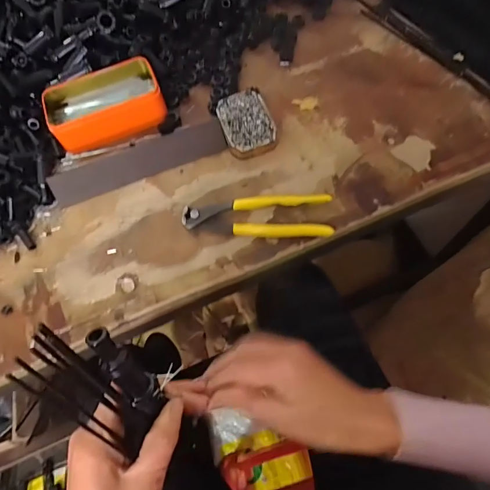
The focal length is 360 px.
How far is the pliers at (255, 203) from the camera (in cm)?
41.3
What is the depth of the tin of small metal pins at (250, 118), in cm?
46.0
